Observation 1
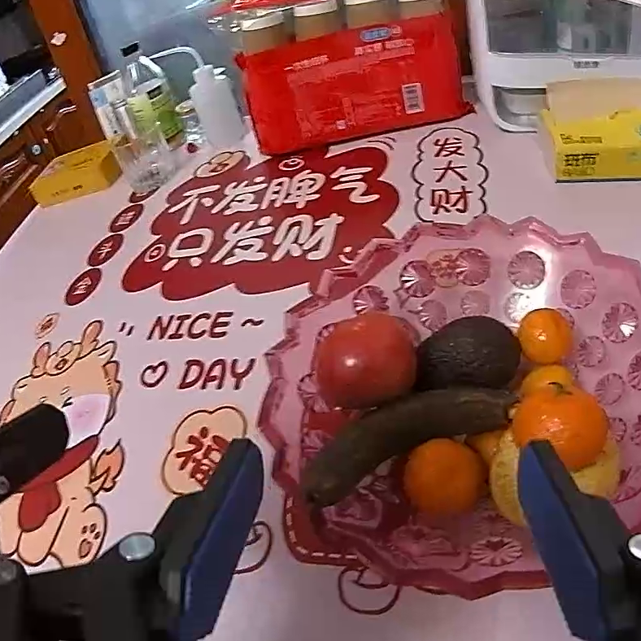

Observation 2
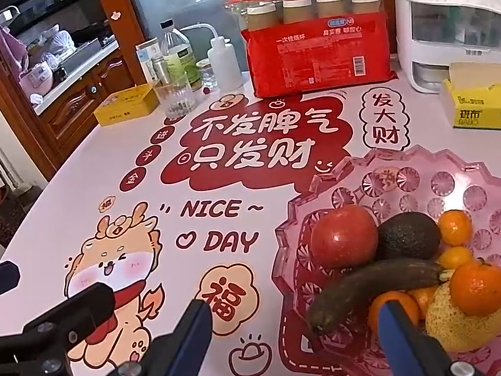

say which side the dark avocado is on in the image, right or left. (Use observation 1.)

right

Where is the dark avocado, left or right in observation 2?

right

